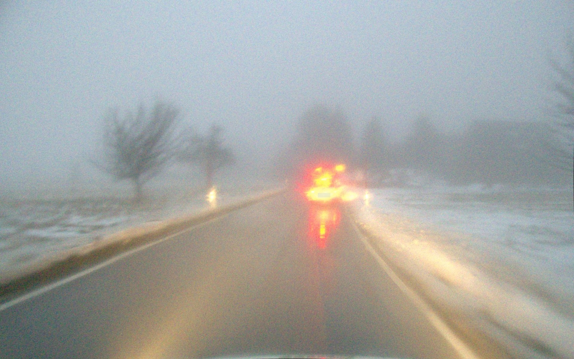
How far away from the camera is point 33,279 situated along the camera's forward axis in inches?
271

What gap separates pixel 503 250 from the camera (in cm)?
1047

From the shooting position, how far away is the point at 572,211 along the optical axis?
2097 cm

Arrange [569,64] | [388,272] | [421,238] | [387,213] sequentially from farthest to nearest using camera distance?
[387,213]
[569,64]
[421,238]
[388,272]

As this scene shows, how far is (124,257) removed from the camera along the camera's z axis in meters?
8.98

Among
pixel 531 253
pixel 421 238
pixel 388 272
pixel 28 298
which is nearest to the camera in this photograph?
pixel 28 298

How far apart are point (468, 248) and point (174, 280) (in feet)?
20.1

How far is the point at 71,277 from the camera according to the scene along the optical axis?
7.29m

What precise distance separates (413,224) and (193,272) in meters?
8.94

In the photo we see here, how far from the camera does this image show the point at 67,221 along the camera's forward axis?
1834 cm

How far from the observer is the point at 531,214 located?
1988cm

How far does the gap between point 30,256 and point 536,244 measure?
10.9 metres

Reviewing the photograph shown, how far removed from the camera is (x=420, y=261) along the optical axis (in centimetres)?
936

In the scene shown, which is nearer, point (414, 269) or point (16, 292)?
point (16, 292)

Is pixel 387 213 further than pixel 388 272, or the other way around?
pixel 387 213

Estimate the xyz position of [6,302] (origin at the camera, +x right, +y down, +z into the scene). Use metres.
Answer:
(-3.46, 1.45, 5.86)

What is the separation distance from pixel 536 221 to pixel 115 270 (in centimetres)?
1536

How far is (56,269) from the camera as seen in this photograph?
765cm

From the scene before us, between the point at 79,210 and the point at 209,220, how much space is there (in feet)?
37.8

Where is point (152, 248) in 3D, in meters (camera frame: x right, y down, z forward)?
(-3.03, 1.48, 10.50)

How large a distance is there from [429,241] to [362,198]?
10158 mm

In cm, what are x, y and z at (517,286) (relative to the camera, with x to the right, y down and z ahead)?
(304, 141, 648)
